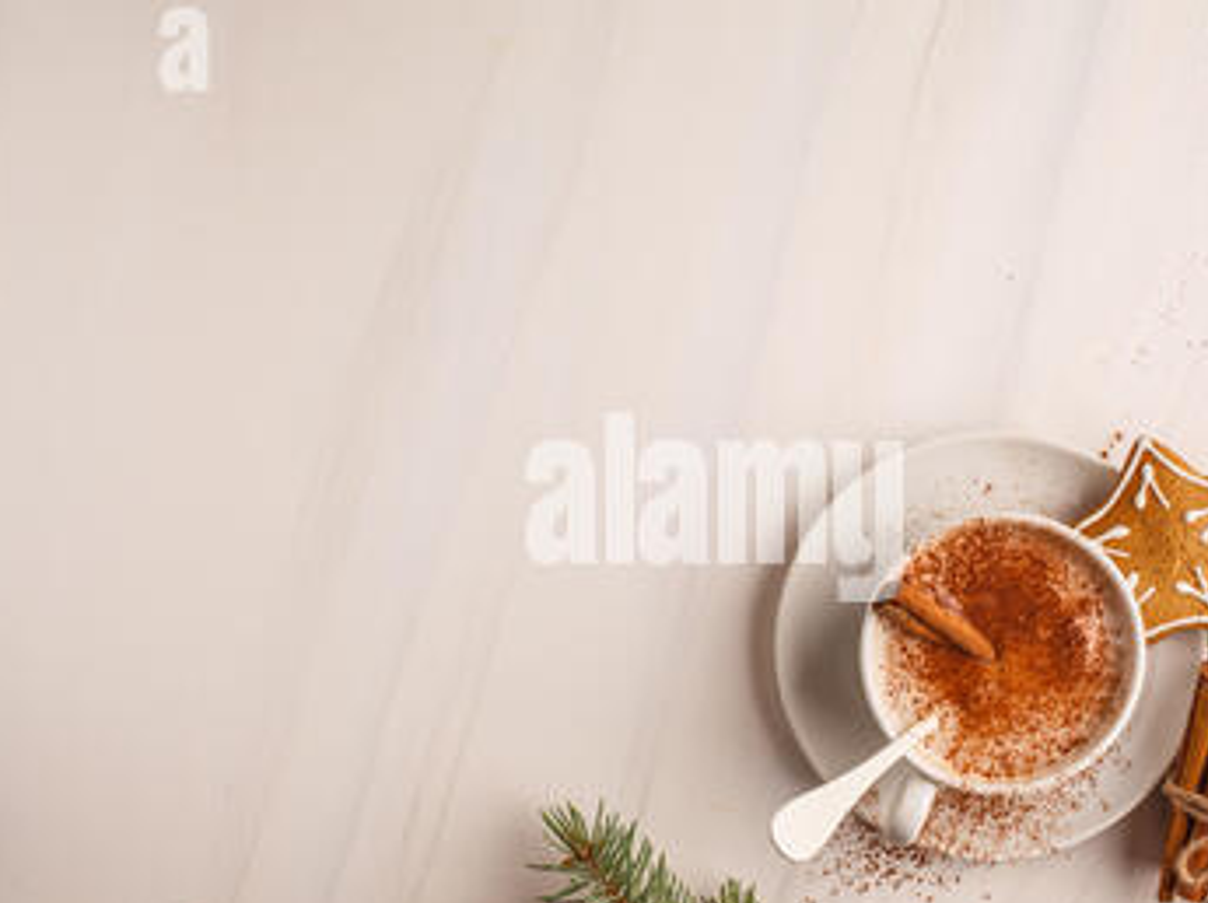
Operator: If I'm looking through this camera, how far away is the white saucer?
Robot: I'd estimate 650mm.
Operator: What's the camera's distance to the ceramic cup at 933,768?
Robot: I'd say 609mm.
Operator: Is the cinnamon stick at 1195,757 nearer than 440mm to the camera or not? Reply YES or NO.
Robot: NO
Operator: Distance between the ceramic cup at 933,768 and the cup of cocoa at 999,663 please
Robot: I'd say 43mm.
Operator: Where along the depth axis is the cup of cocoa at 999,663, counting from the camera?
Robot: The cup of cocoa at 999,663 sits about 620mm away.
Operator: Find the distance between the surface at 141,61 and the camera.
Robot: Estimated at 663mm.
Operator: Distance of the surface at 362,327 from the lens?
Robot: Roughly 671mm from the viewpoint.
